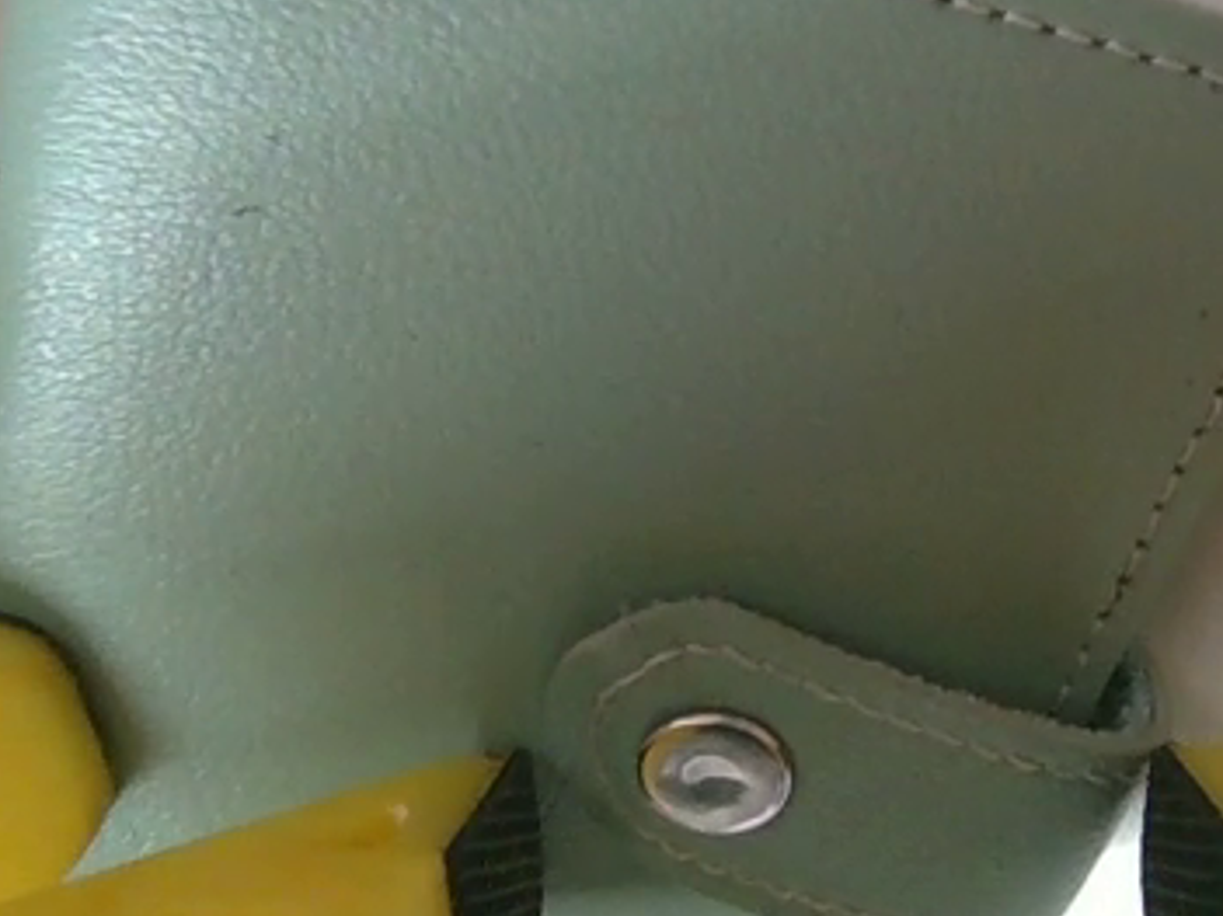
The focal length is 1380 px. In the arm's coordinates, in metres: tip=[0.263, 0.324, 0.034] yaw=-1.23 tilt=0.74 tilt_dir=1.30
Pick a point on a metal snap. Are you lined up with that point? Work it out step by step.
Metal snap: at (716, 771)
Spot straight below the gripper: (841, 825)
Error right in the picture ≈ 0.000 m
Error up in the picture ≈ 0.008 m
Picture right, in the arm's axes = (cos(yaw), sin(yaw)) = (cos(-1.23), sin(-1.23)) = (0.334, -0.942)
Picture up, in the arm's axes = (-sin(yaw), cos(yaw)) = (0.942, 0.334)
Move = error right × picture right + error up × picture up = 0.000 × (0.334, -0.942) + 0.008 × (0.942, 0.334) = (0.008, 0.003) m
New position = tip + move = (0.263, 0.324) + (0.008, 0.003) = (0.271, 0.327) m
Length of the move = √(0.008² + 0.003²) = 0.009 m
Lined up (within 0.02 m)? 0.009 < 0.02, so yes
